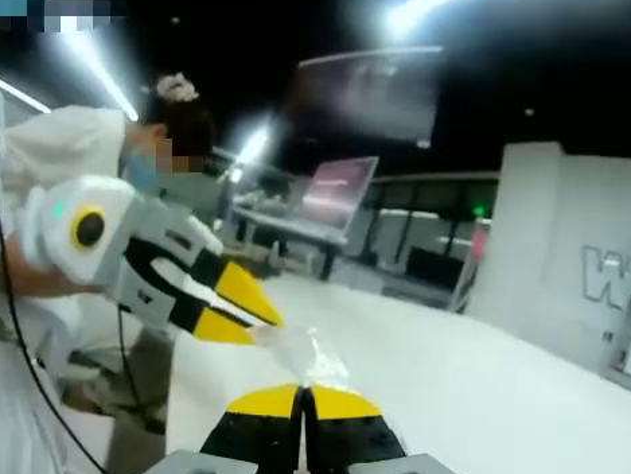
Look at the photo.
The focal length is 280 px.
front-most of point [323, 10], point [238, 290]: point [238, 290]
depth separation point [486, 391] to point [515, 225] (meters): 2.0
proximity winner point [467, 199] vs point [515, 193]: point [515, 193]
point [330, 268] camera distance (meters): 0.9
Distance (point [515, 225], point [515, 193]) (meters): 0.3
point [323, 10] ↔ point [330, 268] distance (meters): 2.2
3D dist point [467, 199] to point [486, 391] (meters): 3.5
